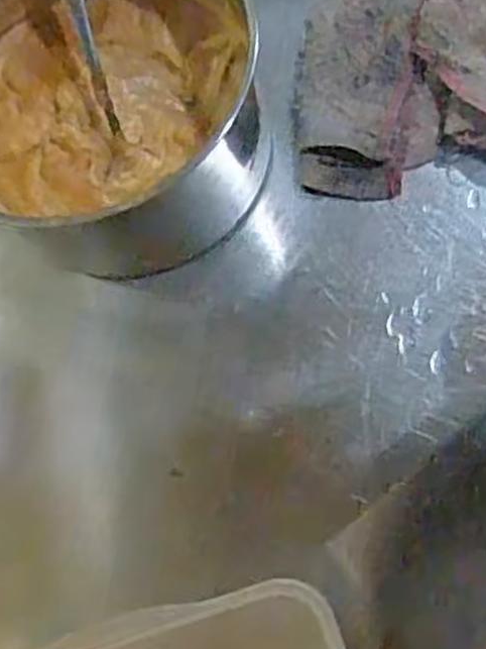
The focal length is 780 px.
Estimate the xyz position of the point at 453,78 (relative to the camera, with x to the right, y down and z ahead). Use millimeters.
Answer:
(131, -154, 460)

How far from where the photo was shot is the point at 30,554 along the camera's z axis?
19.17 inches

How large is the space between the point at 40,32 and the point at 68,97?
0.048 meters

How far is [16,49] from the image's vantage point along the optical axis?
495 millimetres

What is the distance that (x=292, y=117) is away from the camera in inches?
19.10

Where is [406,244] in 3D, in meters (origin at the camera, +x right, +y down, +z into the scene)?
(0.103, -0.050, 0.479)

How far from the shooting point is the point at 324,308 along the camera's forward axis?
480mm

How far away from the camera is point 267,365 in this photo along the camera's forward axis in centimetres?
47.7

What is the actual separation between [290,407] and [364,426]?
4.5 cm

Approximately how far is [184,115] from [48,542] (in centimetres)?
26.4

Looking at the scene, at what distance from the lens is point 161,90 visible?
1.620 ft

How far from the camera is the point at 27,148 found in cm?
48.8

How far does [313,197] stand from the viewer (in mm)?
490

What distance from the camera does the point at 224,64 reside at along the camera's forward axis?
1.555 ft

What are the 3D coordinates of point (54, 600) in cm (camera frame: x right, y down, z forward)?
(-10.1, 15.1, 48.2)

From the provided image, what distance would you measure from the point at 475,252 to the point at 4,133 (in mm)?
298

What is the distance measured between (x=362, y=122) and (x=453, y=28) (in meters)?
0.082

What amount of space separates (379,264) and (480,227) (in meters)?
0.068
